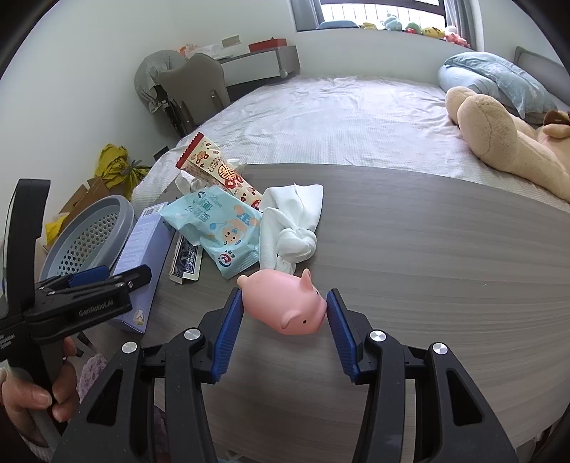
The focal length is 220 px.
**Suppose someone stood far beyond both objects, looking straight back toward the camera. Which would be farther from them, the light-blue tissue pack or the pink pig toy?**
the pink pig toy

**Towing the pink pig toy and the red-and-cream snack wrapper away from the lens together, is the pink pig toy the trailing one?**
yes

